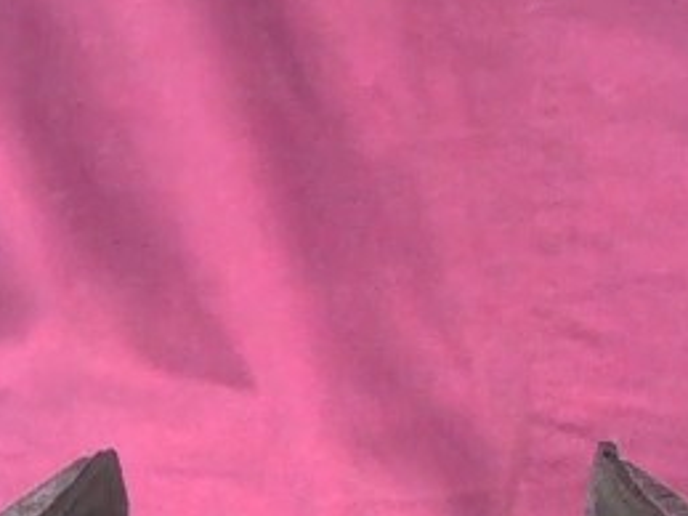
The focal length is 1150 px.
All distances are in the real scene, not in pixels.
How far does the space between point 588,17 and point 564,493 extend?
0.11 metres

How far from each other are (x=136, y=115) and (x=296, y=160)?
1.84 inches

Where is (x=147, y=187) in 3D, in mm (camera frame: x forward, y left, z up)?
(304, 51, 18)

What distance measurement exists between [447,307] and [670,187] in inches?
2.35

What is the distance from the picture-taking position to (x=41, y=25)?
0.31m

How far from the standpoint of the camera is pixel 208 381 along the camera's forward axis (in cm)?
30.8

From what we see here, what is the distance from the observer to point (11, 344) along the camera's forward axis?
1.072 feet

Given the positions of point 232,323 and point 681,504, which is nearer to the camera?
point 681,504

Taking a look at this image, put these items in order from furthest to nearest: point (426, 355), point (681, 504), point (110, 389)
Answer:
point (110, 389), point (426, 355), point (681, 504)

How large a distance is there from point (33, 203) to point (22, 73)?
0.115ft

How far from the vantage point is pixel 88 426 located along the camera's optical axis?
32.6 centimetres

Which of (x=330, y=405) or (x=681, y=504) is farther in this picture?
(x=330, y=405)

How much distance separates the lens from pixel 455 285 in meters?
0.28

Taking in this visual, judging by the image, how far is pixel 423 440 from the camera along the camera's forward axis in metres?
0.28

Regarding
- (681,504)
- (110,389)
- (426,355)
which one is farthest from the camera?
(110,389)

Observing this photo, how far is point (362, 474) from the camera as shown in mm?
293

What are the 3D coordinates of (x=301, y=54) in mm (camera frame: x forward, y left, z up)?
(281, 10, 48)

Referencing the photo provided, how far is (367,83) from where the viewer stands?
275mm

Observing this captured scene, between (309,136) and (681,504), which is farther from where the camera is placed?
(309,136)

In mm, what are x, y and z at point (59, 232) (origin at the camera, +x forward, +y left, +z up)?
(317, 78, 6)

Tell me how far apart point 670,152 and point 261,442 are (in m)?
0.13

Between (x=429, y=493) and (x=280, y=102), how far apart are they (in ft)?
0.34

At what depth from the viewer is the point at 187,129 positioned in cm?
29.7
